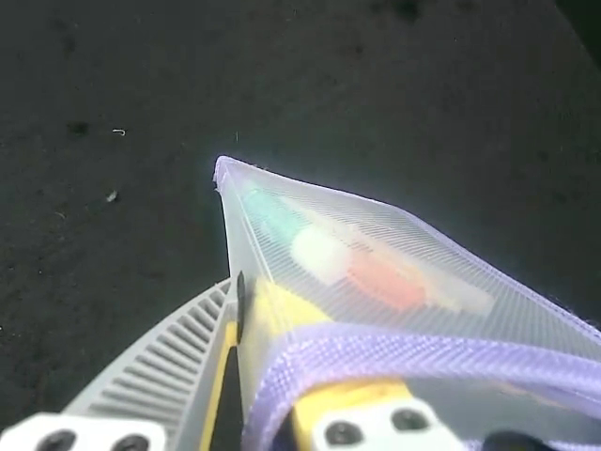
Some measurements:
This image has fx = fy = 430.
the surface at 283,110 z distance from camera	30 cm
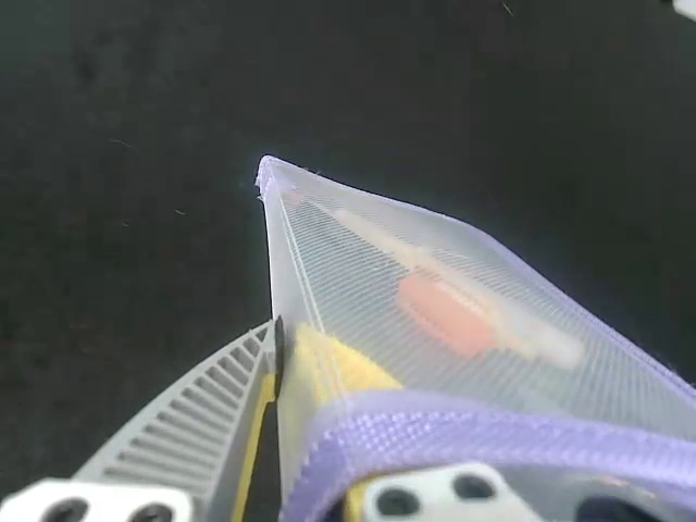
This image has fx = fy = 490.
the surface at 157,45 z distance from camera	29 cm
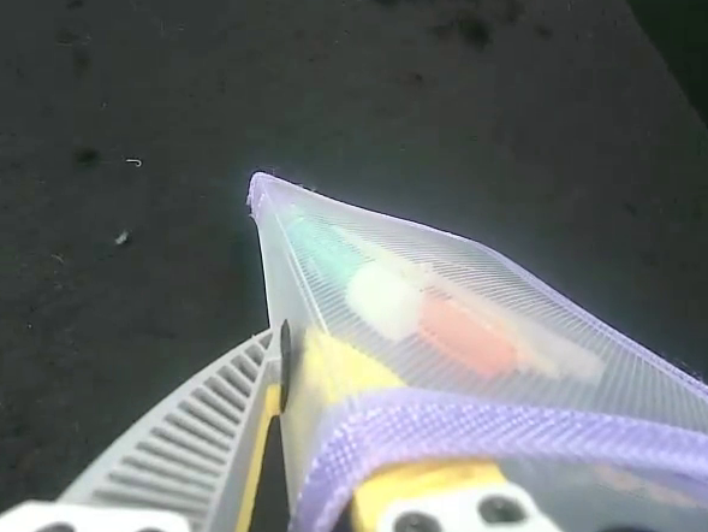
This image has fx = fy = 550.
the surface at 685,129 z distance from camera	35 cm
